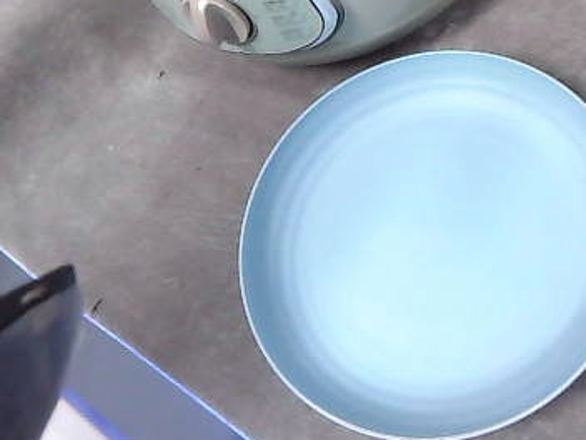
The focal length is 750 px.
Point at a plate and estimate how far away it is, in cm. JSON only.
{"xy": [441, 210], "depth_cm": 39.1}
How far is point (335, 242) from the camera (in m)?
0.407
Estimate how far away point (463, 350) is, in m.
0.357
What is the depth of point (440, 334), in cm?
36.5
